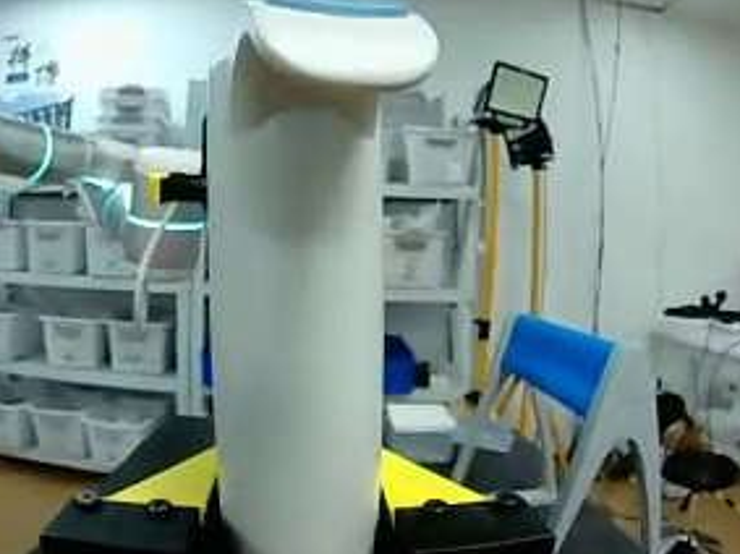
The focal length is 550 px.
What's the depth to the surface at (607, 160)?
The depth is 282.0cm.

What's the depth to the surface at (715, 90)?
The depth is 287.6cm.

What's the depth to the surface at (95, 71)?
The depth is 258.5cm.

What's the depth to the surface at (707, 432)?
The depth is 234.7cm.

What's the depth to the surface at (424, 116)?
The depth is 271.1cm.

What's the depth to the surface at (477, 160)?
The depth is 225.7cm.

